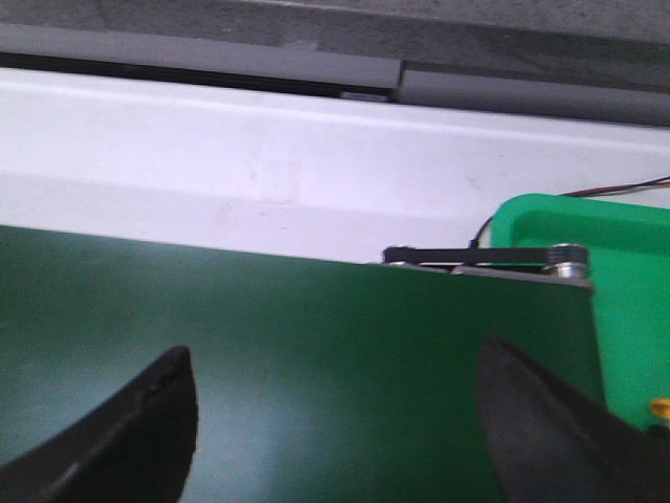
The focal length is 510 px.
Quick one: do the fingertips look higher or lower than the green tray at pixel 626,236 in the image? lower
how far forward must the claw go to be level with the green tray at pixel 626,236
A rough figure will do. about 24 centimeters
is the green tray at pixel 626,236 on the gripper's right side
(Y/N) Y
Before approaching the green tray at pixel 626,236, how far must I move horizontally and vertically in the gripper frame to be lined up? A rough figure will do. right by 20 centimeters; down by 5 centimeters
